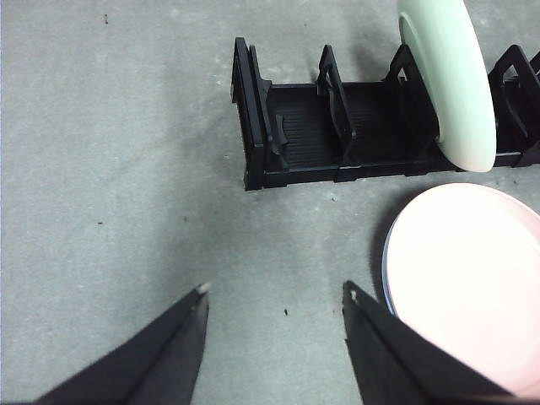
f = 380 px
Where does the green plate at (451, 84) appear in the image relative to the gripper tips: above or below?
above
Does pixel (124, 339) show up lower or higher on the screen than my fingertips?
lower
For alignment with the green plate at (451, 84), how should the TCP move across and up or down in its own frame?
12.5 centimeters right, 5.4 centimeters up
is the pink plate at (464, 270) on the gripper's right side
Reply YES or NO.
YES
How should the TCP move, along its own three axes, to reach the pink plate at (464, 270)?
18.0 centimeters right, 11.9 centimeters down, 21.9 centimeters forward
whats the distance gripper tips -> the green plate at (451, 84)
22.8 centimeters
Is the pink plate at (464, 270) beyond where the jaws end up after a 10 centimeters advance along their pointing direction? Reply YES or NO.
YES
